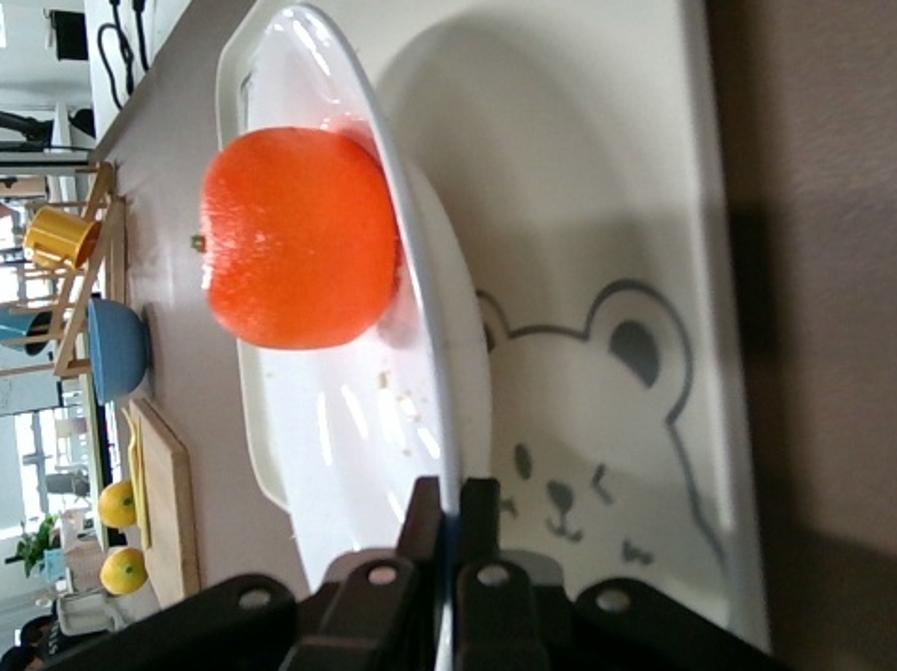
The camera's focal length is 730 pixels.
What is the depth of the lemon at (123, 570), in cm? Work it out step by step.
Real size ≈ 6.5 cm
Endpoints: (123, 547), (123, 594)
Size in pixels = 594 − 547 = 47 px
Depth = focal length × real size / size in pixels = 730 × 6.5 / 47 = 101.0 cm
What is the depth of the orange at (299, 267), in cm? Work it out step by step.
Real size ≈ 6.8 cm
Endpoints: (299, 128), (299, 348)
Size in pixels = 348 − 128 = 220 px
Depth = focal length × real size / size in pixels = 730 × 6.8 / 220 = 22.6 cm
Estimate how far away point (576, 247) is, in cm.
18.3
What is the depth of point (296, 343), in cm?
22.7
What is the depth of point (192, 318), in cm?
63.5
